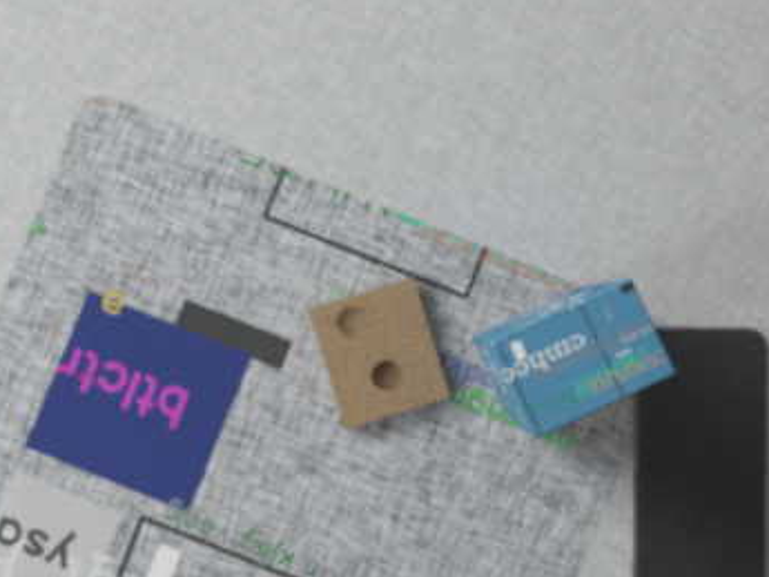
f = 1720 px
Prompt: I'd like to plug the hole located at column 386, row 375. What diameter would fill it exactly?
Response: 16 millimeters

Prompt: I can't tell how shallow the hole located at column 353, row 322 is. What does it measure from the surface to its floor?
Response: 4 millimeters

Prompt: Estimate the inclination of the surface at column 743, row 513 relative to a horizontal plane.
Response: 0 deg

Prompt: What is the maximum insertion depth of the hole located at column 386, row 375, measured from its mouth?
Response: 8 millimeters

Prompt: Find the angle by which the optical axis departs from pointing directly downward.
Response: 1 deg

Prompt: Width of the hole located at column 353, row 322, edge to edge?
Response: 17 millimeters

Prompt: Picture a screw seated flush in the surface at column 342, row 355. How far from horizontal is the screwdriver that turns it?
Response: 90 deg

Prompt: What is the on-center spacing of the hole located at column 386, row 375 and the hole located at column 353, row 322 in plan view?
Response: 33 millimeters

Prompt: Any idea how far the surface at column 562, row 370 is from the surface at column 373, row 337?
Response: 217 millimeters

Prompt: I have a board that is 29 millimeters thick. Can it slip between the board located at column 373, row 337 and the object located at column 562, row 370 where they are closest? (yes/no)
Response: No

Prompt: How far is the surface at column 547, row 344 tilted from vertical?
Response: 90 deg

